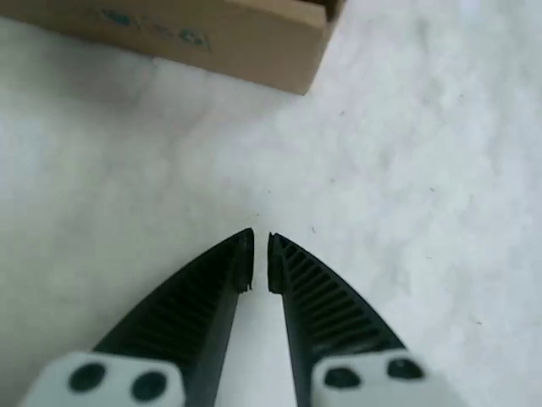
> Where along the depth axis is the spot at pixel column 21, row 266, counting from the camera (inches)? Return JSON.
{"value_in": 5.7}
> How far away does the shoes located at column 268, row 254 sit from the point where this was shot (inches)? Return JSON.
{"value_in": null}
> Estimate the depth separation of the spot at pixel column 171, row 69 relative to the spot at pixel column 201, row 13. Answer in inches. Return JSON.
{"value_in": 1.9}
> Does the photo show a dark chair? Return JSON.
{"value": false}
